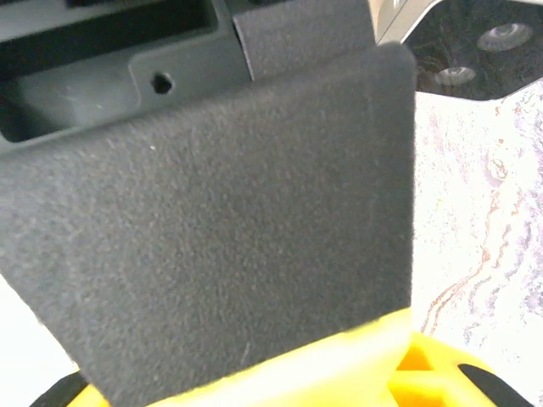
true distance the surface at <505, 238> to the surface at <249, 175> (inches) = 13.5
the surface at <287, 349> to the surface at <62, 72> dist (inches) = 2.0
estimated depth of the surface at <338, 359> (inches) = 1.7
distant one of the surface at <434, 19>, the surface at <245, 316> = surface at <434, 19>
